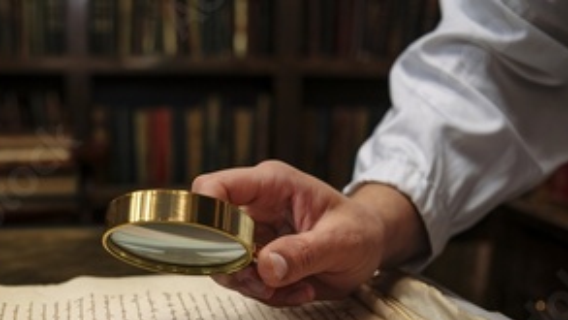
The image puts the spot at pixel column 433, row 134 at a depth of 73.9 cm.
The real-world distance between the spot at pixel column 472, row 148 and the magnifying glass at column 179, row 233 is approximately 26.2 cm.
The 3D distance between the spot at pixel column 452, row 187 and the spot at pixel column 278, row 216 comes to 12.9 cm.
Looking through the camera, the magnifying glass is about 58.1 cm away.
The spot at pixel column 452, row 187 has a depth from the camera of 74.4 cm.
The distance from the camera to the spot at pixel column 472, row 148 is 75.1 cm.
The spot at pixel column 278, row 216 appears at a camera distance of 69.7 cm.
